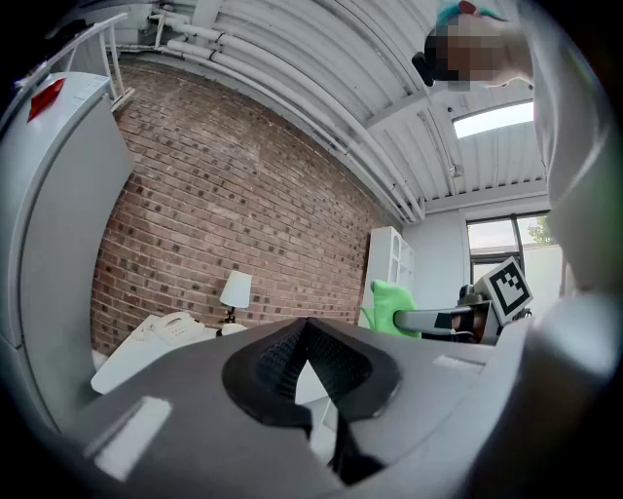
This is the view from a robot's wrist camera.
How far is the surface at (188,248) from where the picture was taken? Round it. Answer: 70 cm
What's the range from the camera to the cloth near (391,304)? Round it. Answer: 20 cm
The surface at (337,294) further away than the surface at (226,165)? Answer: Yep
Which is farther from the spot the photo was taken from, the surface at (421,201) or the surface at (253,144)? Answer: The surface at (421,201)
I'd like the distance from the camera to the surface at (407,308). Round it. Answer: 19 cm
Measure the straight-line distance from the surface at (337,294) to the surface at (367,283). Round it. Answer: 42 cm
